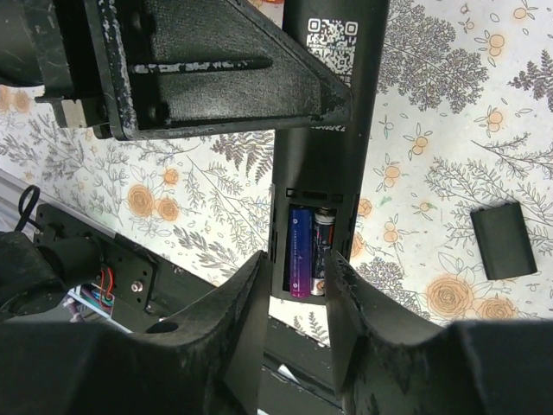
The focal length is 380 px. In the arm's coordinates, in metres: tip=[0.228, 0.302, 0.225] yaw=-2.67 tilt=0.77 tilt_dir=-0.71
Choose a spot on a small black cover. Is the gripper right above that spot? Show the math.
Small black cover: at (502, 239)
Going straight down, the gripper lands at: (312, 244)
Offset right in the picture ~ 0.106 m
Offset up in the picture ~ -0.036 m
Picture right, in the arm's axes = (cos(yaw), sin(yaw)) = (cos(-2.67), sin(-2.67)) = (-0.891, -0.454)
Picture up, in the arm's axes = (-sin(yaw), cos(yaw)) = (0.454, -0.891)
Move = offset right * picture right + offset up * picture up = 0.106 * (-0.891, -0.454) + (-0.036) * (0.454, -0.891) = (-0.111, -0.016) m
Goal = tip + move = (0.228, 0.302) + (-0.111, -0.016) = (0.117, 0.286) m
Distance to move = sqrt((-0.111)**2 + (-0.016)**2) = 0.112 m
Lined up (within 0.02 m)? 0.112 >= 0.02, so no
